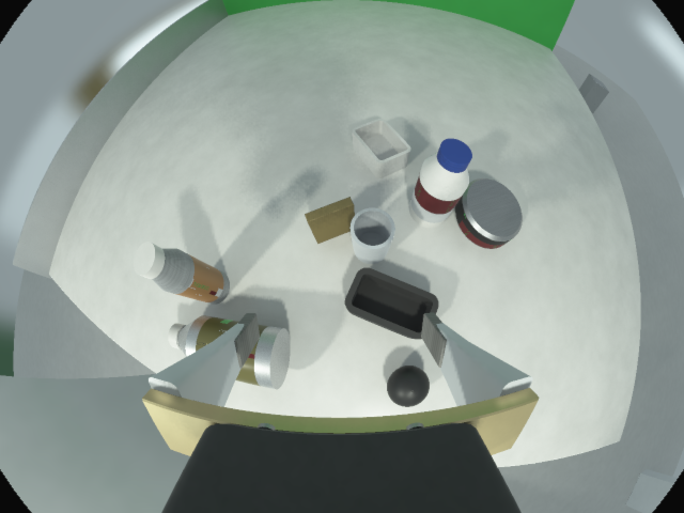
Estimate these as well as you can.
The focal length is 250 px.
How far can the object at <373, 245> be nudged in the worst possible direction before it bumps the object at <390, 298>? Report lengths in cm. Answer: 1
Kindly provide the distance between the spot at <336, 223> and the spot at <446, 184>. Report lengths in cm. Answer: 12
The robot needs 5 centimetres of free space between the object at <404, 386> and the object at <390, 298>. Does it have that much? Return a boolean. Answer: False
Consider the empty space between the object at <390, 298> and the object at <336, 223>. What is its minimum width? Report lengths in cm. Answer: 5
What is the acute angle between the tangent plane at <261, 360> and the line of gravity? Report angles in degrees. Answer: 90
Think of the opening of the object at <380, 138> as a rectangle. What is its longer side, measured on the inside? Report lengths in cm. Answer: 6
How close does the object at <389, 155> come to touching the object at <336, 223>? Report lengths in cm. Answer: 7
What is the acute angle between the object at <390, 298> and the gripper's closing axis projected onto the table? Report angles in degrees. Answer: 25
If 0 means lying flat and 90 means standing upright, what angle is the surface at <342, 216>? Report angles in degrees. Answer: 90
